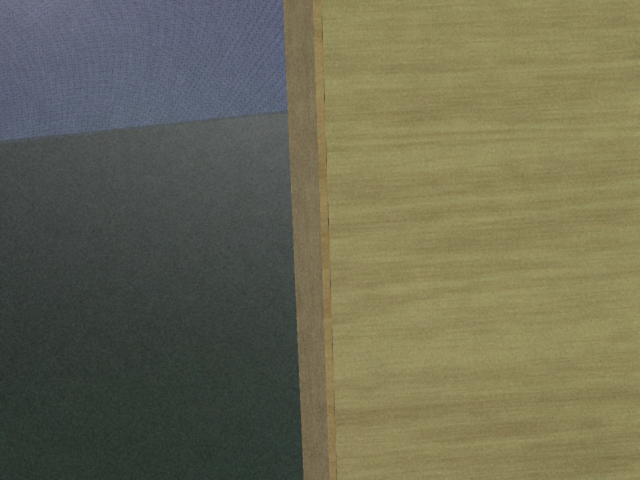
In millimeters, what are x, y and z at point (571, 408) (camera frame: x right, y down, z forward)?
(138, 92, 525)

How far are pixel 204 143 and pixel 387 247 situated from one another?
671mm

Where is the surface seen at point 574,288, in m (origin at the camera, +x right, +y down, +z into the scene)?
(0.134, 0.026, 0.505)

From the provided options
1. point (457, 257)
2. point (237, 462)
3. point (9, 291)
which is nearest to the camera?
point (457, 257)

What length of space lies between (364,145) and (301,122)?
0.336 ft

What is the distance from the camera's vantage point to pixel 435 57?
0.462 m

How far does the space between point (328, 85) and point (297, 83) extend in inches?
4.70

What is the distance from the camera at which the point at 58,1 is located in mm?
3749

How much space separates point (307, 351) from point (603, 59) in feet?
0.899

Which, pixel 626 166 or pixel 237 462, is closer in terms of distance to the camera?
pixel 626 166

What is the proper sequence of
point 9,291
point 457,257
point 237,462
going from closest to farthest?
point 457,257 → point 9,291 → point 237,462

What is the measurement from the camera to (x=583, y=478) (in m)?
0.539

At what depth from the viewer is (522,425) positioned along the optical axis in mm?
525

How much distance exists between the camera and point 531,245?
19.50 inches

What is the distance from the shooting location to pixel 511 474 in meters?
0.533

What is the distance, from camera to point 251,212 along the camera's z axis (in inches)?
46.22

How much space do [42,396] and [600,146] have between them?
0.823m

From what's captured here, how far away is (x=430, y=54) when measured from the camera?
46.2 centimetres

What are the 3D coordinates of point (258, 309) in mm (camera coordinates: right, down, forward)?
(-78, 88, 1212)

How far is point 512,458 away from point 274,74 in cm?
372.1

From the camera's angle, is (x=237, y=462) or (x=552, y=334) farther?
(x=237, y=462)

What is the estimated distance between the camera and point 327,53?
456 mm
